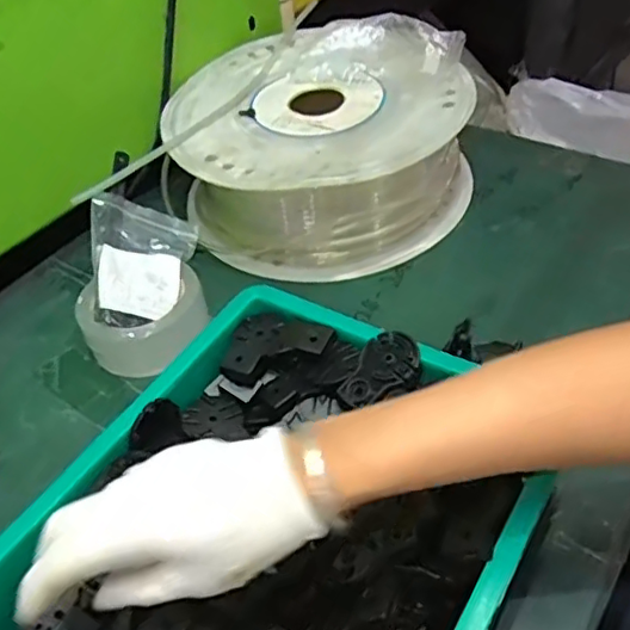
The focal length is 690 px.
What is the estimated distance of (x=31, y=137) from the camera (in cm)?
62.9

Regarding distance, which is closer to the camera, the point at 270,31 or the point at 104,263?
the point at 104,263

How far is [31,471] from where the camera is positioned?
0.529 meters

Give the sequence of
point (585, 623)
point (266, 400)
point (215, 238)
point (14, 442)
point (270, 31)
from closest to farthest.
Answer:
point (585, 623), point (266, 400), point (14, 442), point (215, 238), point (270, 31)

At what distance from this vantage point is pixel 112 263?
0.587m

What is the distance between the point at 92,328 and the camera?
577 mm

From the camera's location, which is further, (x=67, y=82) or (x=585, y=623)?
(x=67, y=82)

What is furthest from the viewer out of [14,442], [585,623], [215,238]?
[215,238]

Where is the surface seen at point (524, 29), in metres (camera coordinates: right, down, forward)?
(0.515, -0.703, 1.688)

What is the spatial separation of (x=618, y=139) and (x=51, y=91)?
1267 millimetres

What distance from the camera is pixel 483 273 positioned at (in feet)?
2.125

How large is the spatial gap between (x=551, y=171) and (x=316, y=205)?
25.4 cm

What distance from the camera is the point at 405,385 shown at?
455mm

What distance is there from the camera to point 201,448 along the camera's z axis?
35.3cm

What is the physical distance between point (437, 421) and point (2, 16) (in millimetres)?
502

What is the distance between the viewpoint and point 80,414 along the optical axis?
0.569 metres

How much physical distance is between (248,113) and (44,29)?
7.56 inches

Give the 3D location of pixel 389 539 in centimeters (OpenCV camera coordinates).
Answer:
(4.1, 12.5, 37.9)

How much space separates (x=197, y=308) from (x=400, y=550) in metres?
0.311

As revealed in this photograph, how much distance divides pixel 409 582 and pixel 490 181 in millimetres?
486

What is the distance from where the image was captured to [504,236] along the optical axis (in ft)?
2.196

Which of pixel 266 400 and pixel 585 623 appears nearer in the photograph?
pixel 585 623

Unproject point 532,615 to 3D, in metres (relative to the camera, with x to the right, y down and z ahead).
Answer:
(0.134, 0.185, 0.419)
